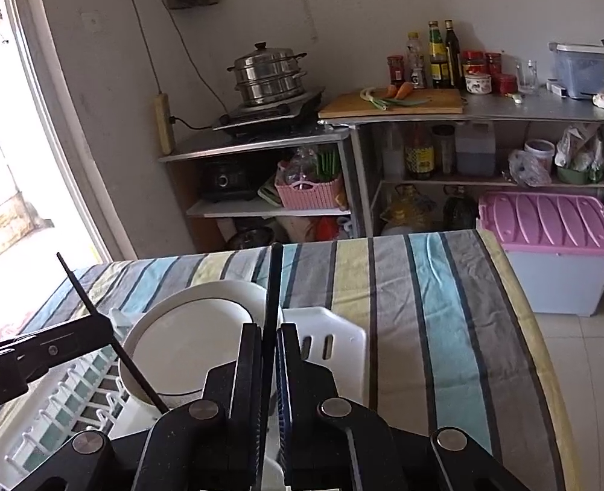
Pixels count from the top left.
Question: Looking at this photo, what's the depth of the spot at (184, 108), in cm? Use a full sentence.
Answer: Relative to the camera, the spot at (184, 108) sits at a depth of 142.7 centimetres.

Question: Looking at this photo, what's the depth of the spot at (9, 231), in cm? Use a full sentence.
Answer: Relative to the camera, the spot at (9, 231) sits at a depth of 273.0 centimetres.

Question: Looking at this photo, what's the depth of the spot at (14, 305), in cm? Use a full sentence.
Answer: Relative to the camera, the spot at (14, 305) sits at a depth of 192.9 centimetres.

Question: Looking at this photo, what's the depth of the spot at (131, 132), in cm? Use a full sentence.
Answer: Relative to the camera, the spot at (131, 132) sits at a depth of 119.3 centimetres.

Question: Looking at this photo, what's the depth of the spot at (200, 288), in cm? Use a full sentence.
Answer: Relative to the camera, the spot at (200, 288) sits at a depth of 36.7 centimetres.

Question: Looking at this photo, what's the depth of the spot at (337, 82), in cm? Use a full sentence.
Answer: Relative to the camera, the spot at (337, 82) sits at a depth of 143.1 centimetres.

